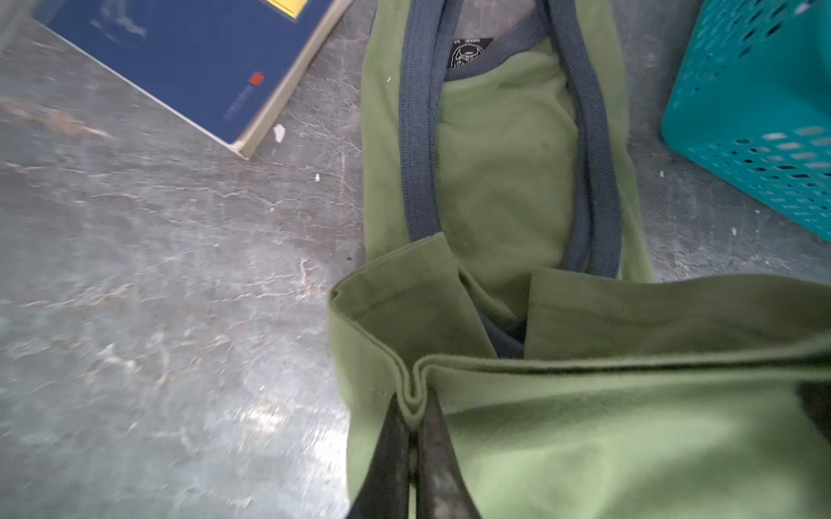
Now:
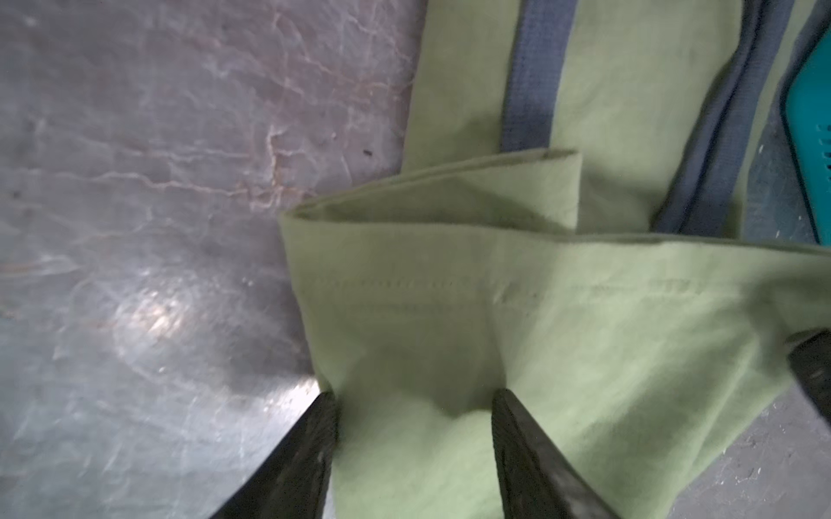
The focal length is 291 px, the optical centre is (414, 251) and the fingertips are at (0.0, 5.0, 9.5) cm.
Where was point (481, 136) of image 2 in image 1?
[397, 236]
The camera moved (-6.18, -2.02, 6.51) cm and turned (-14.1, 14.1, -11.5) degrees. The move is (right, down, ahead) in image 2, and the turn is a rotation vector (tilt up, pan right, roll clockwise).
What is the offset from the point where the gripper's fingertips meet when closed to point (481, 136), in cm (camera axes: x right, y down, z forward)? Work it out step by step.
In image 1: (397, 236)
Lens distortion: small
Corrected for the turn = (397, 236) rotated by (14.1, -14.1, 11.5) degrees = (331, 148)
Shift in x = 331 − 481 = -150 px
Pixels from centre = 331 − 414 = -83 px
Depth = (focal length × move right − pixels from centre × move ahead) / shift = (291 × (-6.18) − (-83) × 6.51) / (-150) = (-1798.38 − (-540.33)) / (-150) = -1258.05 / (-150) = 8.4 cm
Right of the camera ≈ 1.9 cm
Down from the camera ≈ -3.1 cm
From the fingertips = (right, down, depth) − fingertips = (1.9, -3.1, 8.4) − (0.0, 5.0, 9.5) = (1.9, -8.1, -1.1) cm
If I closed now, would that point be between the fingertips? no
